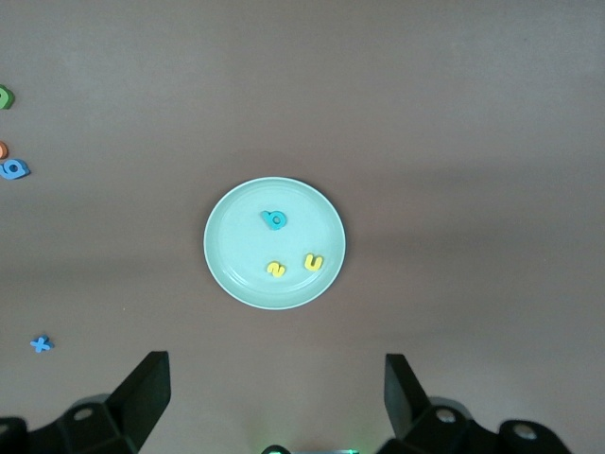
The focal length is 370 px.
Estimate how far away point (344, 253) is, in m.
0.543
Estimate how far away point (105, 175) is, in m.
0.501
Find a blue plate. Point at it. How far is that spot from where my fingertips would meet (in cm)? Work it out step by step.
Where the fingertips would meet: pixel (280, 361), depth: about 16.4 cm
Blue plate: pixel (274, 235), depth: about 53.1 cm
Forward = object depth - fingertip depth = 53.1 - 16.4 = 36.7 cm
Right of the fingertips: about -3.3 cm
Down from the fingertips: about -4.9 cm
Distance = sqrt(forward^2 + right^2 + down^2) = sqrt(36.7^2 + (-3.3)^2 + (-4.9)^2) = 37.2 cm
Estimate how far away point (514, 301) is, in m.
0.572
